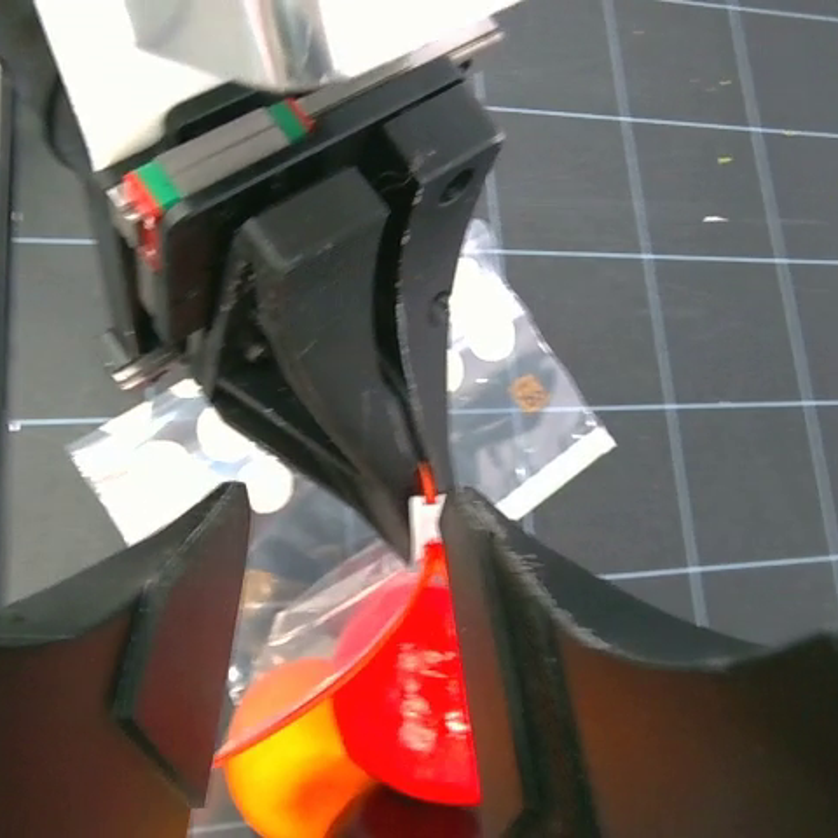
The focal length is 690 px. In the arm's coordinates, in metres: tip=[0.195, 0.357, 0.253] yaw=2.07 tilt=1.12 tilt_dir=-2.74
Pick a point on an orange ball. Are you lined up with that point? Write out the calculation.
Orange ball: pixel (294, 784)
Spot straight below the gripper: (259, 547)
Offset right in the picture: about 0.010 m
Offset up in the picture: about -0.095 m
Picture right, in the arm's axes = (cos(yaw), sin(yaw)) = (cos(2.07), sin(2.07)) = (-0.479, 0.878)
Picture up, in the arm's axes = (-sin(yaw), cos(yaw)) = (-0.878, -0.479)
Move = offset right * picture right + offset up * picture up = 0.010 * (-0.479, 0.878) + (-0.095) * (-0.878, -0.479) = (0.079, 0.054) m
New position = tip + move = (0.195, 0.357) + (0.079, 0.054) = (0.274, 0.411) m
Distance to move = sqrt(0.079^2 + 0.054^2) = 0.096 m
Lined up (within 0.02 m)? 0.096 >= 0.02, so no
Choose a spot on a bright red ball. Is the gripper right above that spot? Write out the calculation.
Bright red ball: pixel (402, 716)
Spot straight below the gripper: (259, 547)
Offset right in the picture: about 0.036 m
Offset up in the picture: about -0.059 m
Picture right, in the arm's axes = (cos(yaw), sin(yaw)) = (cos(2.07), sin(2.07)) = (-0.479, 0.878)
Picture up, in the arm's axes = (-sin(yaw), cos(yaw)) = (-0.878, -0.479)
Move = offset right * picture right + offset up * picture up = 0.036 * (-0.479, 0.878) + (-0.059) * (-0.878, -0.479) = (0.035, 0.060) m
New position = tip + move = (0.195, 0.357) + (0.035, 0.060) = (0.230, 0.417) m
Distance to move = sqrt(0.035^2 + 0.060^2) = 0.069 m
Lined up (within 0.02 m)? 0.069 >= 0.02, so no
